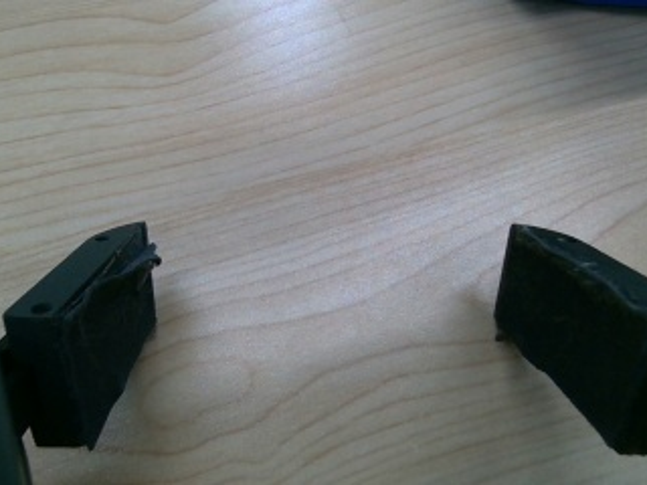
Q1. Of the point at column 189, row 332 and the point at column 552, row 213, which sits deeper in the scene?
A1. point at column 552, row 213

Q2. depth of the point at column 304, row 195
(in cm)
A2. 11.8

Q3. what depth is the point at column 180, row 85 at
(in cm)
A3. 13.2

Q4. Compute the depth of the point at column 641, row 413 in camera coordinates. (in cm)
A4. 6.9

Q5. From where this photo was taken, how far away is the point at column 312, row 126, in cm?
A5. 12.8

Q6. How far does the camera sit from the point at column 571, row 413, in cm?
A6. 9.8

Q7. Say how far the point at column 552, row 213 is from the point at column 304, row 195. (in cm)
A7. 6.5

